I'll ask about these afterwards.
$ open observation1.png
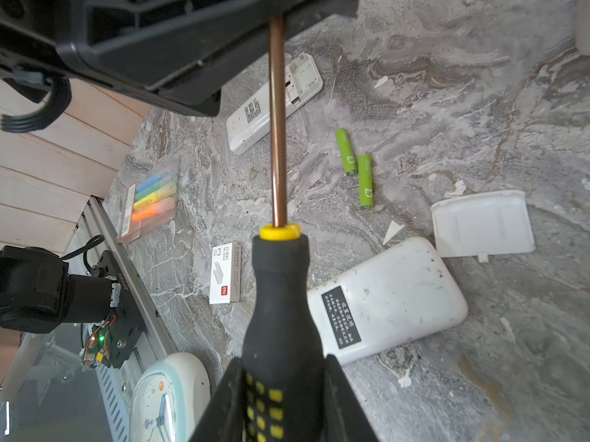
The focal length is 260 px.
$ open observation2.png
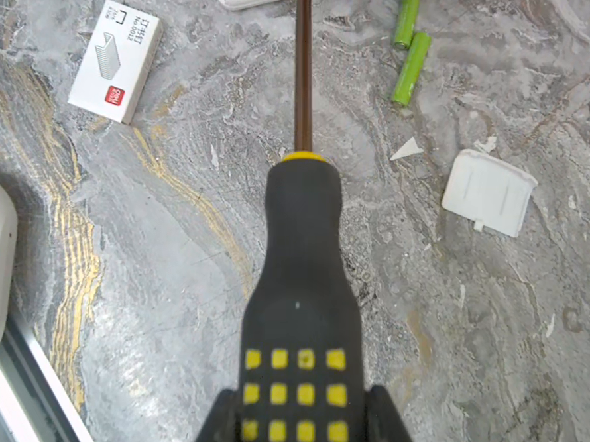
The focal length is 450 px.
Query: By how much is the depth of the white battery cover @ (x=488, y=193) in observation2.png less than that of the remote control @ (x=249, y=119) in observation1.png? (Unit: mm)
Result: 48
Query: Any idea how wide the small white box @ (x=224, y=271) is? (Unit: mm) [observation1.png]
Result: 33
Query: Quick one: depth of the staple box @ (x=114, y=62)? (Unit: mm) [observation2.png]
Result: 236
